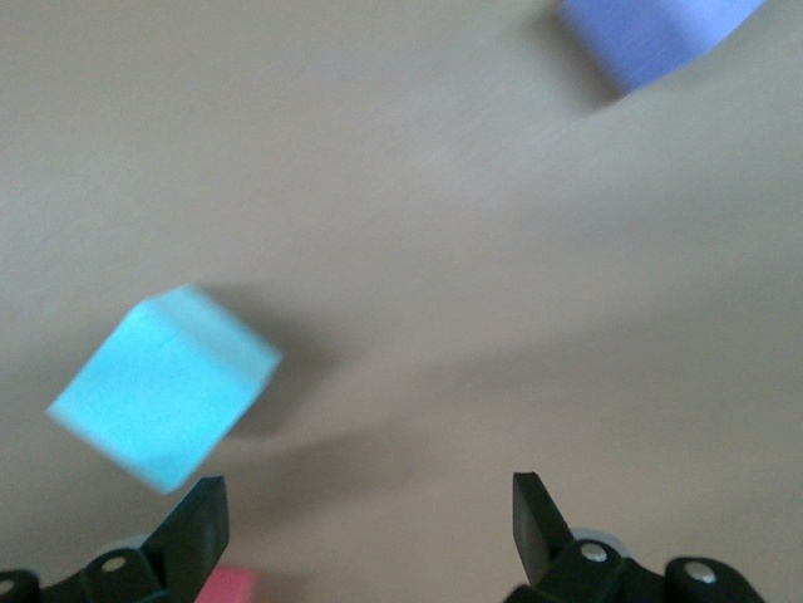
**need to line up on the purple cube seen at (660,37), how much each way**
That's 12.2 cm right and 16.9 cm up.

**Are my finger tips less than 6 cm off from the blue cube seen at (163,387)? True or false?**
False

**In the approach direction, what's the distance between the fingertips and the purple cube seen at (660,37)?**
The purple cube seen at (660,37) is 6.3 cm ahead.

